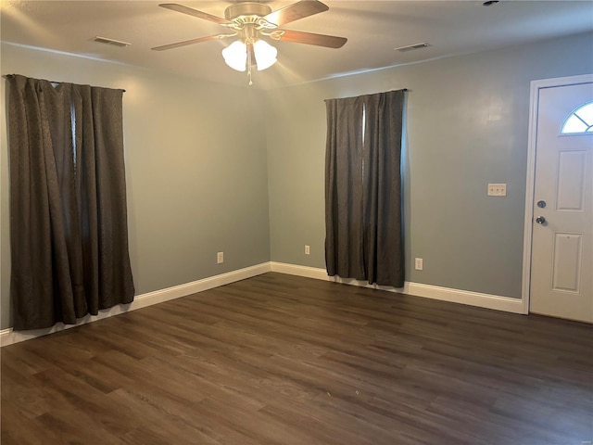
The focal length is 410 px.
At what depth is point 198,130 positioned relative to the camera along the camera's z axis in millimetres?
4719

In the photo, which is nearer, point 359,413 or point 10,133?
point 359,413

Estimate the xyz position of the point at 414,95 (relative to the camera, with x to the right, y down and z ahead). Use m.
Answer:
(1.24, -1.33, 4.33)

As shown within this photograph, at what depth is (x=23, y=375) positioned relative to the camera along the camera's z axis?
113 inches

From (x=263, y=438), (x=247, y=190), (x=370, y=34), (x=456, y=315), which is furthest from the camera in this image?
(x=247, y=190)

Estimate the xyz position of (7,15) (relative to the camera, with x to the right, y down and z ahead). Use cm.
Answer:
(-187, -134, 268)

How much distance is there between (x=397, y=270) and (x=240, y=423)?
2699mm

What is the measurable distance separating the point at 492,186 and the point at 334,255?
1913 mm

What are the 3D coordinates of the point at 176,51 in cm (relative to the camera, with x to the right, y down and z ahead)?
(-105, -149, 361)

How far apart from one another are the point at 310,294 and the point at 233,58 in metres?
2.80

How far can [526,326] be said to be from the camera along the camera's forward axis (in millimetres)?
3559

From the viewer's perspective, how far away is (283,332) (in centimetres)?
358

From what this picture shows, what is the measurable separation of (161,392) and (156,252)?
2019mm

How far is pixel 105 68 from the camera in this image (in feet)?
12.7

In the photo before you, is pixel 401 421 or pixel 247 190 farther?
pixel 247 190

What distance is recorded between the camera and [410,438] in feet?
6.98

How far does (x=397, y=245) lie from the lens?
4.46 m

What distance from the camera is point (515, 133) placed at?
3.79m

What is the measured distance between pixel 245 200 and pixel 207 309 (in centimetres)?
164

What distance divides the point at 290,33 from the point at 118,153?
219cm

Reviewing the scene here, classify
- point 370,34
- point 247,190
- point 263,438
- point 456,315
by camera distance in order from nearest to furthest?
point 263,438
point 370,34
point 456,315
point 247,190

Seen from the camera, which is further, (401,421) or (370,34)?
(370,34)

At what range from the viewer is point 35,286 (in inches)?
135
